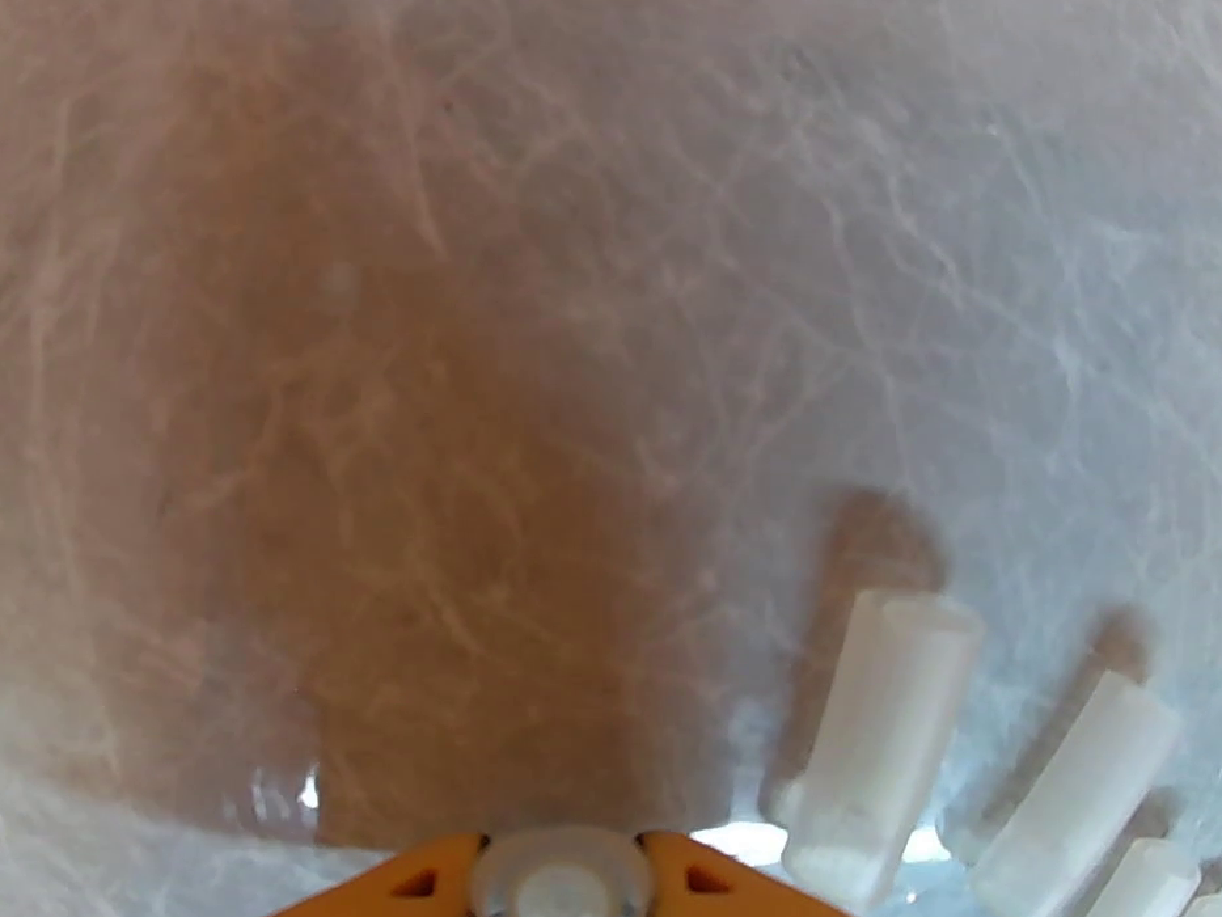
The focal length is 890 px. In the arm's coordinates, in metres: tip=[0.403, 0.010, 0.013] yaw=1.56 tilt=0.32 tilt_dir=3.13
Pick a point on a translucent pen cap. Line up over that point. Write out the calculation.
Translucent pen cap: pixel (909, 650)
Where the gripper would land: (490, 810)
Gap right in the image ≈ 0.047 m
Gap up in the image ≈ 0.021 m
Image right, in the arm's axes = (cos(yaw), sin(yaw)) = (cos(1.56), sin(1.56)) = (0.011, 1.000)
Image up, in the arm's axes = (-sin(yaw), cos(yaw)) = (-1.000, 0.011)
Move = gap right × image right + gap up × image up = 0.047 × (0.011, 1.000) + 0.021 × (-1.000, 0.011) = (-0.020, 0.047) m
New position = tip + move = (0.403, 0.010) + (-0.020, 0.047) = (0.383, 0.057) m
Length of the move = √((-0.020)² + 0.047²) = 0.051 m
Lined up to begin with (within 0.02 m)? 0.051 ≥ 0.02, so no
